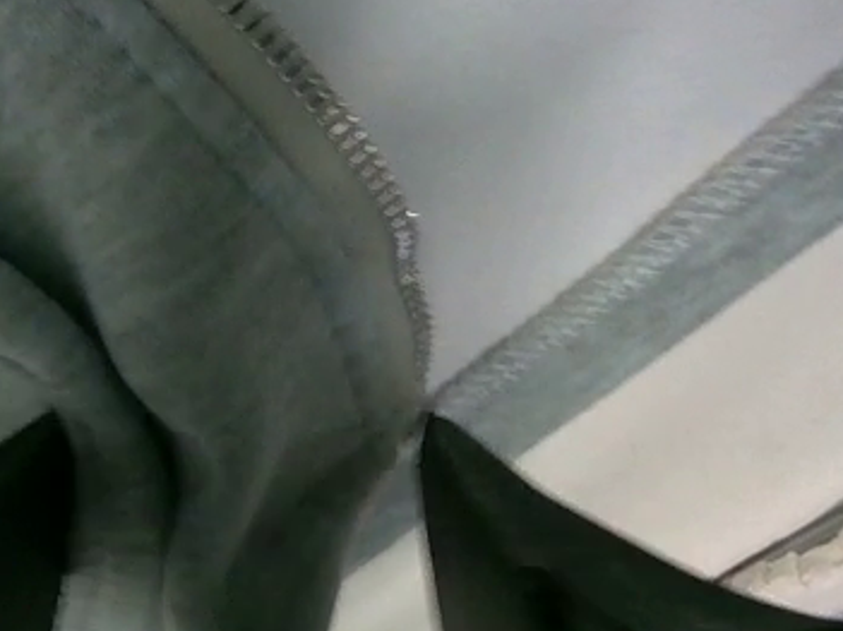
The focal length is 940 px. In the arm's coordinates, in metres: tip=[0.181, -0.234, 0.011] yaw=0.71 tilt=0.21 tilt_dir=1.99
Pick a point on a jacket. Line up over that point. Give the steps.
Jacket: at (258, 557)
Going straight down, the gripper lands at: (247, 435)
Gap right in the picture: about 0.000 m
Gap up in the picture: about -0.013 m
Picture right, in the arm's axes = (cos(yaw), sin(yaw)) = (cos(0.71), sin(0.71)) = (0.758, 0.652)
Picture up, in the arm's axes = (-sin(yaw), cos(yaw)) = (-0.652, 0.758)
Move = gap right * picture right + gap up * picture up = 0.000 * (0.758, 0.652) + (-0.013) * (-0.652, 0.758) = (0.008, -0.010) m
Target = tip + move = (0.181, -0.234) + (0.008, -0.010) = (0.189, -0.244) m
Length of the move = sqrt(0.008^2 + (-0.010)^2) = 0.013 m
Already lined up (within 0.02 m)? 0.013 < 0.02, so yes
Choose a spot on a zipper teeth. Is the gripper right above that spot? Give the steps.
Zipper teeth: at (234, 5)
Going straight down, the gripper lands at: (247, 435)
Gap right in the picture: about 0.001 m
Gap up in the picture: about 0.068 m
Picture right, in the arm's axes = (cos(yaw), sin(yaw)) = (cos(0.71), sin(0.71)) = (0.758, 0.652)
Picture up, in the arm's axes = (-sin(yaw), cos(yaw)) = (-0.652, 0.758)
Move = gap right * picture right + gap up * picture up = 0.001 * (0.758, 0.652) + 0.068 * (-0.652, 0.758) = (-0.044, 0.052) m
Target = tip + move = (0.181, -0.234) + (-0.044, 0.052) = (0.137, -0.182) m
Length of the move = sqrt((-0.044)^2 + 0.052^2) = 0.068 m
Lined up (within 0.02 m)? 0.068 >= 0.02, so no
